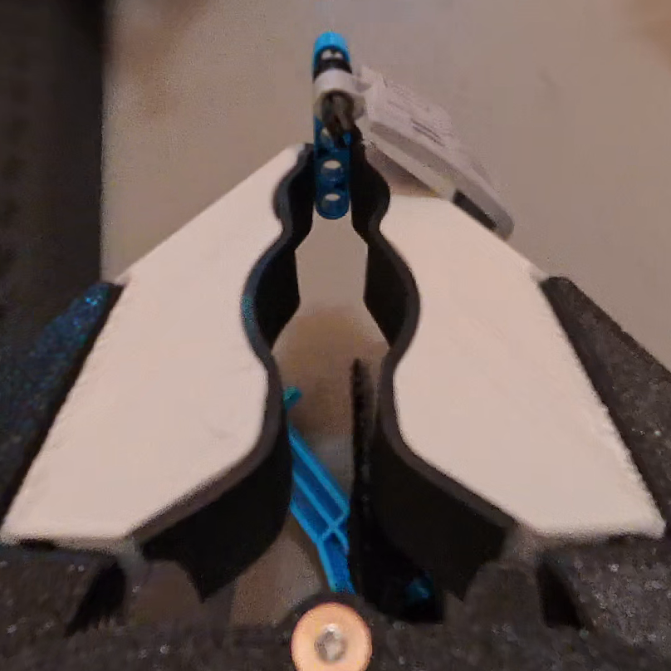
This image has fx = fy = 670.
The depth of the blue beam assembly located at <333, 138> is 4.8 in.
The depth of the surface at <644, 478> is 2.8 in.
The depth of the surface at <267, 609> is 7.3 in.
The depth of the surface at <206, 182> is 9.4 in.
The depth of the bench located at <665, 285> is 6.4 in.
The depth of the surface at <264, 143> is 9.2 in.
